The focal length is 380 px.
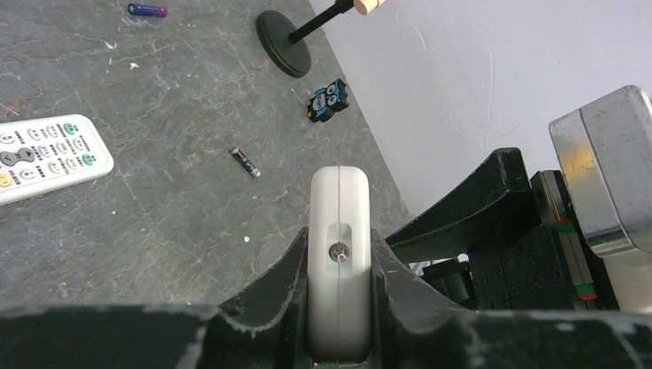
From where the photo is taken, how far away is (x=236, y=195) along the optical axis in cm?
42.3

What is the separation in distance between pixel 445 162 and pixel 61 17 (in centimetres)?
68.4

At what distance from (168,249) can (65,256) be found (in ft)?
0.256

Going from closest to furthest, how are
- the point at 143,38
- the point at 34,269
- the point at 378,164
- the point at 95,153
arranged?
the point at 34,269 < the point at 95,153 < the point at 143,38 < the point at 378,164

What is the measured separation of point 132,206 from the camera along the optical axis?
1.056 feet

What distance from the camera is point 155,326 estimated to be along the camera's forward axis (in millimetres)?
35

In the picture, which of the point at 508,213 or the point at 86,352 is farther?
the point at 508,213

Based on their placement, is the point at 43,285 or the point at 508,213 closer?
the point at 508,213

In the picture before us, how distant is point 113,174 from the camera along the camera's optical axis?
320 mm

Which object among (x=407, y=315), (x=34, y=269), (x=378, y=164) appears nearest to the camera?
(x=407, y=315)

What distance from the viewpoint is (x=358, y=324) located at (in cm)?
9.5

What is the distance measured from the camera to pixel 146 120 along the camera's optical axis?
36.6cm

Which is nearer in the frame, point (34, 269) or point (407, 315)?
point (407, 315)

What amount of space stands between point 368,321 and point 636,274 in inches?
3.66

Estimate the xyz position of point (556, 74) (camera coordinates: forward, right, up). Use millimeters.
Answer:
(687, 431, 206)

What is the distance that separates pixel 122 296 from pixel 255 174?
20.2cm

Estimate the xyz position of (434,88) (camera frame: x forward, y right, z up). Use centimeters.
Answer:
(78.8, 22.9, 20.2)

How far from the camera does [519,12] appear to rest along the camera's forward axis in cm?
69.2

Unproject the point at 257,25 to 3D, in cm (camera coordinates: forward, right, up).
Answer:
(59.3, -10.4, 24.6)

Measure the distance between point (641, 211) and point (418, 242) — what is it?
0.375 ft

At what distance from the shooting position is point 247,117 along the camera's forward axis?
19.28 inches

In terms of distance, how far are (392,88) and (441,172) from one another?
0.695ft

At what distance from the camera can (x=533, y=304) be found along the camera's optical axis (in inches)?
6.04
